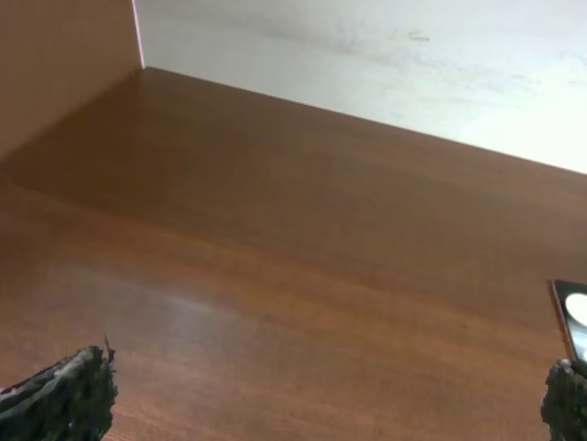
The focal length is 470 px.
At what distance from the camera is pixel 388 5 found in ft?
2.450

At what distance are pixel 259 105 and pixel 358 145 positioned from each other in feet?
0.675

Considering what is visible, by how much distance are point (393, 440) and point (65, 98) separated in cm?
68.9

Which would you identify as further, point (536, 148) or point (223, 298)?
point (536, 148)

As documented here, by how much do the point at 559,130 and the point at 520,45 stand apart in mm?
173

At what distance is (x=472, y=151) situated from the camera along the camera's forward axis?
832mm

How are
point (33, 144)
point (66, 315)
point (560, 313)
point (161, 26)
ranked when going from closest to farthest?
point (66, 315), point (560, 313), point (33, 144), point (161, 26)

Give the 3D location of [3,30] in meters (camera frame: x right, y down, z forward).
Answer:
(-0.371, -0.244, 0.632)

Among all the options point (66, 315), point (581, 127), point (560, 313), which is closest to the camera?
point (66, 315)

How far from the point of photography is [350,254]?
594mm

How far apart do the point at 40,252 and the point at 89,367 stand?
0.519 m

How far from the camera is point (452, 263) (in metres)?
0.597

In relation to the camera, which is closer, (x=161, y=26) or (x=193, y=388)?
(x=193, y=388)

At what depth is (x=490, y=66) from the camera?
2.477ft

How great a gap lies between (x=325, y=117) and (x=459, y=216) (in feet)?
1.066

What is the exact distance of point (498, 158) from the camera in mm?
818

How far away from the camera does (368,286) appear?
55.5 cm

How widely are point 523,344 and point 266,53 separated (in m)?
0.647

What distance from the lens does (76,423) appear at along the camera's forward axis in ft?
0.286

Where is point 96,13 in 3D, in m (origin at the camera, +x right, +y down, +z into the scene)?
(-0.318, -0.337, 0.786)

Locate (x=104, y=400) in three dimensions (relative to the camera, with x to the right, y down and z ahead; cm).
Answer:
(-3.8, 3.6, 9.7)

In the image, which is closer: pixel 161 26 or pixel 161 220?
pixel 161 220

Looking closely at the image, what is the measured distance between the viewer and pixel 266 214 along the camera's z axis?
639 mm
